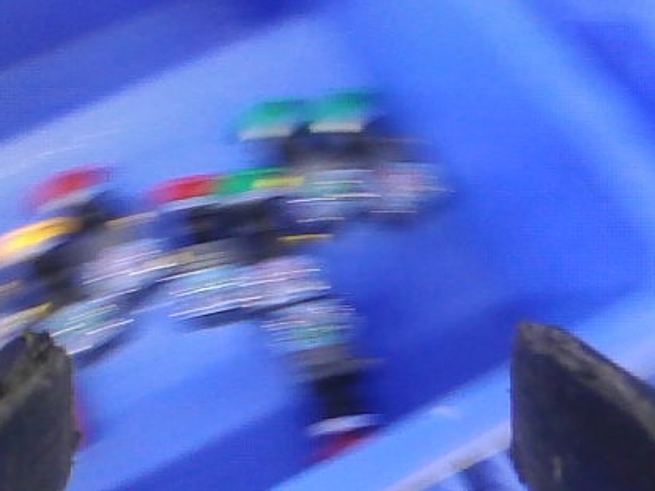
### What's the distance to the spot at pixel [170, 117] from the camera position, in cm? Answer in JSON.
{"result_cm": 44.9}

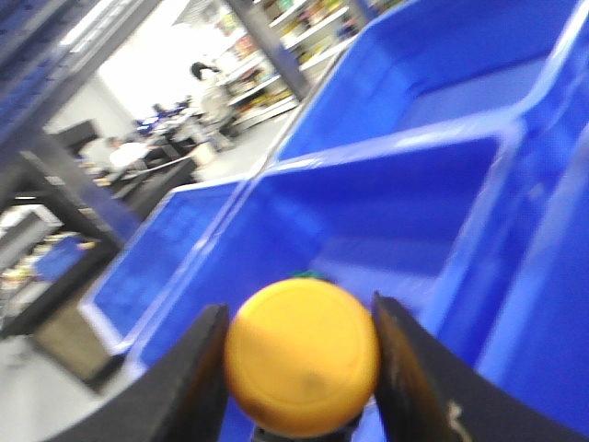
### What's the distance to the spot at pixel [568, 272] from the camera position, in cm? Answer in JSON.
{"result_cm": 25.7}

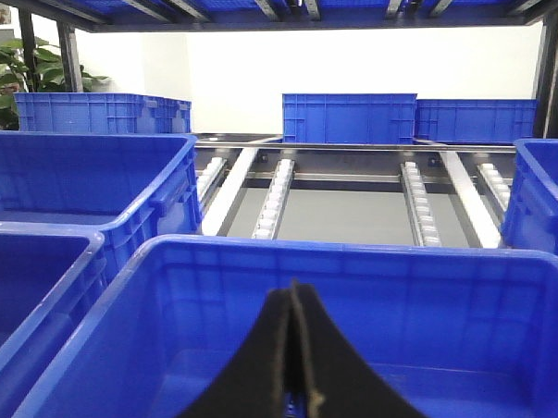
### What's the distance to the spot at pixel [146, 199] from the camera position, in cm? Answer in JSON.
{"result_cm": 59.6}

